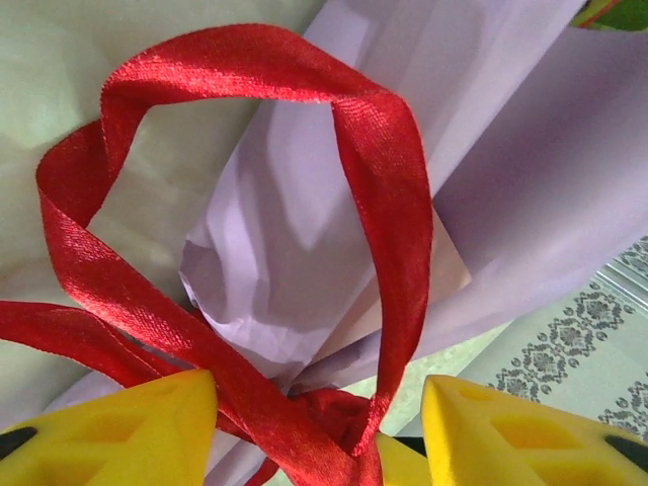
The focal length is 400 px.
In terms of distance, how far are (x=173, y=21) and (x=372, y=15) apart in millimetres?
45

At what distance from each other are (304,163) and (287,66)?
0.026 metres

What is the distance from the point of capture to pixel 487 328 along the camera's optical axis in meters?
0.122

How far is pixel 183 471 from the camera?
0.072m

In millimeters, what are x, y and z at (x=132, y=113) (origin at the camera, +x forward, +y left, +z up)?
(91, 43, 31)

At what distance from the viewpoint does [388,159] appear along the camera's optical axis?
0.077 meters

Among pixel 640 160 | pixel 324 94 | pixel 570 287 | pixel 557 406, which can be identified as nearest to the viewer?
pixel 324 94

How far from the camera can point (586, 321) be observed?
2.075 feet

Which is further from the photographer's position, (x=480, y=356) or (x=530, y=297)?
(x=480, y=356)

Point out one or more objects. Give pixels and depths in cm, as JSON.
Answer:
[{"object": "ribbon", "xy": [385, 203], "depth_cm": 8.1}, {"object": "paper", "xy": [305, 233], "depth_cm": 9.9}]

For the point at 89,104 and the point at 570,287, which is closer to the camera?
the point at 89,104

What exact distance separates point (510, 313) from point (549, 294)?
12 millimetres

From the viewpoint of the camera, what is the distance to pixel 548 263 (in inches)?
4.12

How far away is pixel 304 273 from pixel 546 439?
0.198 feet

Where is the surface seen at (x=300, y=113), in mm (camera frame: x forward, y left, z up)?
(95, 4, 32)

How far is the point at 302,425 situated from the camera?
3.87 inches

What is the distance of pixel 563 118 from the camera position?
10.3 cm

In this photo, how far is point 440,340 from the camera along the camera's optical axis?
0.121 m
